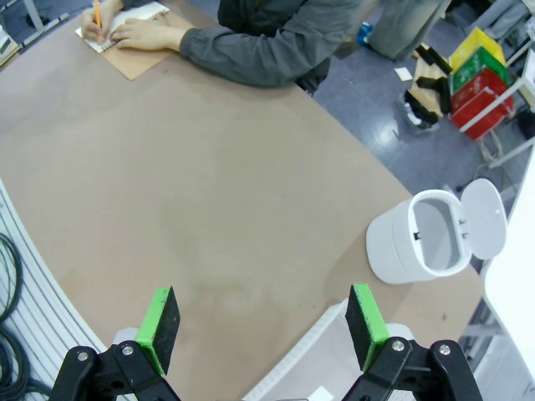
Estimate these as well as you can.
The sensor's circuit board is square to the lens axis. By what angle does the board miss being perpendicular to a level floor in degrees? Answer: 69
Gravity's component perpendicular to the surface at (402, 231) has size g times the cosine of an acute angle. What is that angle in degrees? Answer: 85
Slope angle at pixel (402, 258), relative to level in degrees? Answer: 87
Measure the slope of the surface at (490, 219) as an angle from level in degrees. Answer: 75
